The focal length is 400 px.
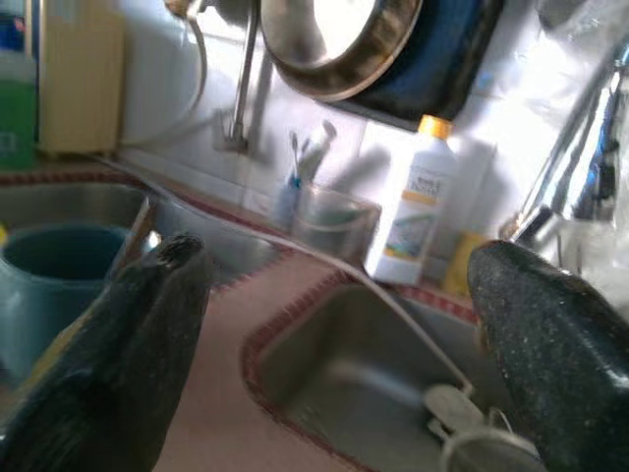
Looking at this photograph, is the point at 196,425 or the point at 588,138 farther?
the point at 588,138

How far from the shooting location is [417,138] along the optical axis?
0.514m

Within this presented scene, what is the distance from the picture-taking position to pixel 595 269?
16.25 inches

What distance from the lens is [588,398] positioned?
0.061 meters

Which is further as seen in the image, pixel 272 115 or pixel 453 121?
pixel 272 115

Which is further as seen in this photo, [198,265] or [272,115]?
[272,115]

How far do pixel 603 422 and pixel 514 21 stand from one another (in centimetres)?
58.1

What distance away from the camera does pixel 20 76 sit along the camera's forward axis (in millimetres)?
565

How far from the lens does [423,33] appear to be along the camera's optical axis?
0.510 meters

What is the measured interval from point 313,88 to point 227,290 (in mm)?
337

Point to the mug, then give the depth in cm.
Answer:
(43, 279), 18.5 cm

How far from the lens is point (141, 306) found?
64mm

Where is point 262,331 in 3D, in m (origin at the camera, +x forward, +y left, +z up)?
(0.366, 0.049, -0.094)

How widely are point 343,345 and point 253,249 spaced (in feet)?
0.664

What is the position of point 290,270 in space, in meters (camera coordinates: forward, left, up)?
(0.509, 0.033, -0.053)

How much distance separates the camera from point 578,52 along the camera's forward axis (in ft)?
1.514

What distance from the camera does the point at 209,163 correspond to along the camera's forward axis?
74.4cm

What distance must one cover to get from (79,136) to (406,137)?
57.7 cm
